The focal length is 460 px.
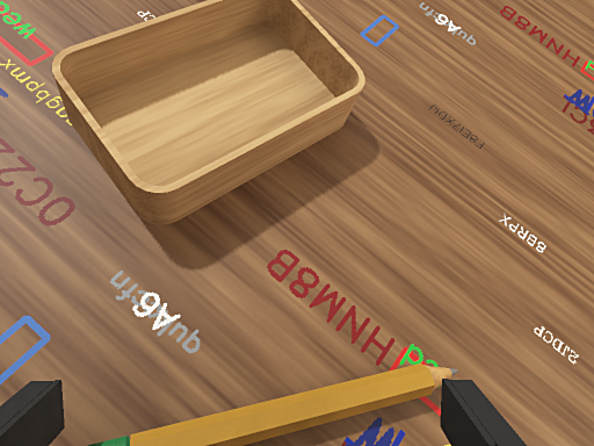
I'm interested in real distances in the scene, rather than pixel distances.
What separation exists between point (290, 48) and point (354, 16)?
48mm

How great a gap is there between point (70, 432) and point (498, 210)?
0.180m

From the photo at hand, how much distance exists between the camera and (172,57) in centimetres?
19.3

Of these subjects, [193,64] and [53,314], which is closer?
[53,314]

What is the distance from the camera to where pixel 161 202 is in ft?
0.487

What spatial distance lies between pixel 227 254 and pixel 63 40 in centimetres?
11.4

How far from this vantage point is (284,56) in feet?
0.682

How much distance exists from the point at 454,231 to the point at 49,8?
0.194 meters

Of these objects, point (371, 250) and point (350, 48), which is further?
point (350, 48)

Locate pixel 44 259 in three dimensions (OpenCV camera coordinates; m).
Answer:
(-0.082, 0.012, 0.149)

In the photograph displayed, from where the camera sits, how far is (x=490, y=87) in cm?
23.5

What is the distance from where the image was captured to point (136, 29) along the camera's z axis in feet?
0.553

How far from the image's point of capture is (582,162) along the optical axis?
0.227m

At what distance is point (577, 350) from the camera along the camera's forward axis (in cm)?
18.0

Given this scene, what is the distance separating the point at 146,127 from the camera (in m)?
0.175

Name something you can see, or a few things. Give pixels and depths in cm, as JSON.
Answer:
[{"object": "tray", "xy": [204, 99], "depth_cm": 18.7}, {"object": "pencil", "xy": [294, 410], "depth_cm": 13.7}]

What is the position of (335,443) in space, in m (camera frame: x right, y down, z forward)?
(0.012, 0.070, 0.145)

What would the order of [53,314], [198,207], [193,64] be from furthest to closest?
[193,64], [198,207], [53,314]
